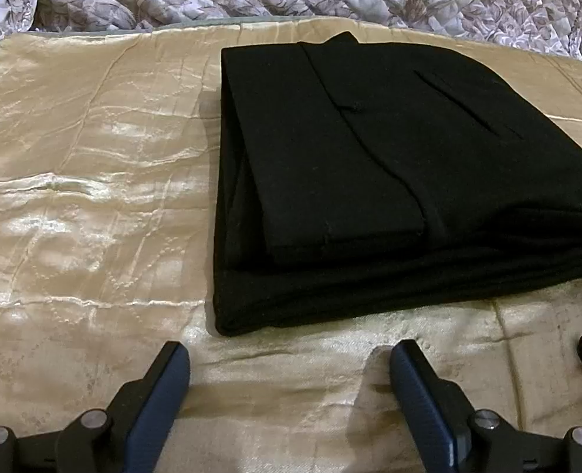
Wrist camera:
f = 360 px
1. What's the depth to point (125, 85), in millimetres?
Around 244 millimeters
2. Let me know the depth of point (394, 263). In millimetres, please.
Around 117 millimeters
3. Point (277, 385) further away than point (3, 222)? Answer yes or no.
No
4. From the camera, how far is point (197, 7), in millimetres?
Around 343 millimeters
